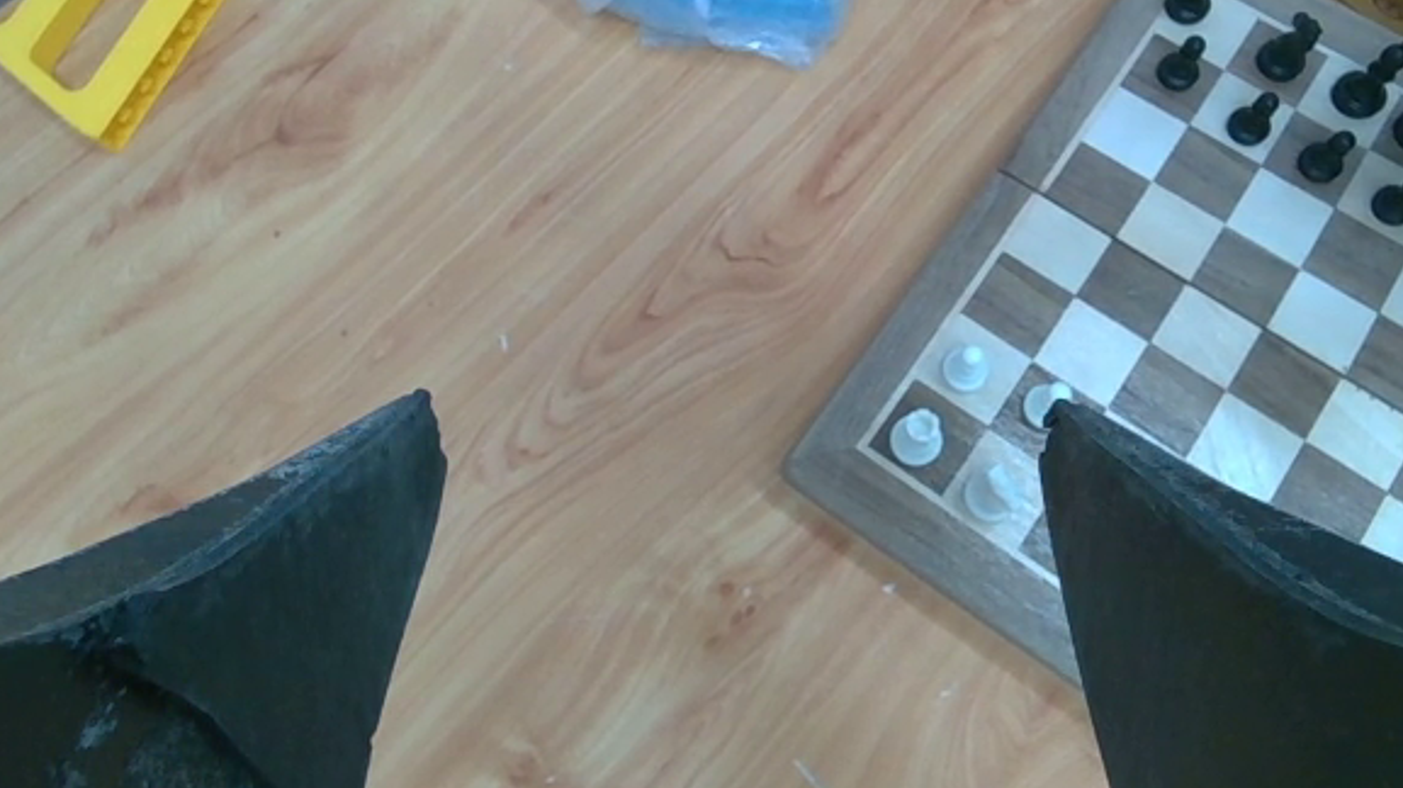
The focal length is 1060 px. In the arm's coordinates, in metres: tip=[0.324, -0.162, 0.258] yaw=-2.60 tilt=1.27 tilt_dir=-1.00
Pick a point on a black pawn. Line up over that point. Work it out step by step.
Black pawn: at (1251, 120)
Going straight down, the gripper lands at: (802, 604)
Error right in the picture ≈ 0.173 m
Error up in the picture ≈ 0.175 m
Picture right, in the arm's axes = (cos(yaw), sin(yaw)) = (cos(-2.60), sin(-2.60)) = (-0.857, -0.516)
Picture up, in the arm's axes = (-sin(yaw), cos(yaw)) = (0.516, -0.857)
Move = error right · picture right + error up · picture up = 0.173 · (-0.857, -0.516) + 0.175 · (0.516, -0.857) = (-0.058, -0.239) m
Target = tip + move = (0.324, -0.162) + (-0.058, -0.239) = (0.266, -0.401) m
Distance to move = √((-0.058)² + (-0.239)²) = 0.246 m
Lined up already (within 0.02 m)? 0.246 ≥ 0.02, so no
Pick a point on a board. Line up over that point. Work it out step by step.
Board: at (1358, 368)
Going straight down, the gripper lands at: (802, 604)
Error right in the picture ≈ 0.198 m
Error up in the picture ≈ 0.078 m
Picture right, in the arm's axes = (cos(yaw), sin(yaw)) = (cos(-2.60), sin(-2.60)) = (-0.857, -0.516)
Picture up, in the arm's axes = (-sin(yaw), cos(yaw)) = (0.516, -0.857)
Move = error right · picture right + error up · picture up = 0.198 · (-0.857, -0.516) + 0.078 · (0.516, -0.857) = (-0.129, -0.169) m
Target = tip + move = (0.324, -0.162) + (-0.129, -0.169) = (0.195, -0.331) m
Distance to move = √((-0.129)² + (-0.169)²) = 0.213 m
Lined up already (within 0.02 m)? 0.213 ≥ 0.02, so no
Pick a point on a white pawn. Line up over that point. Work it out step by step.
White pawn: at (915, 436)
Going straight down, the gripper lands at: (802, 604)
Error right in the picture ≈ 0.038 m
Error up in the picture ≈ 0.048 m
Picture right, in the arm's axes = (cos(yaw), sin(yaw)) = (cos(-2.60), sin(-2.60)) = (-0.857, -0.516)
Picture up, in the arm's axes = (-sin(yaw), cos(yaw)) = (0.516, -0.857)
Move = error right · picture right + error up · picture up = 0.038 · (-0.857, -0.516) + 0.048 · (0.516, -0.857) = (-0.008, -0.061) m
Target = tip + move = (0.324, -0.162) + (-0.008, -0.061) = (0.316, -0.223) m
Distance to move = √((-0.008)² + (-0.061)²) = 0.062 m
Lined up already (within 0.02 m)? 0.062 ≥ 0.02, so no
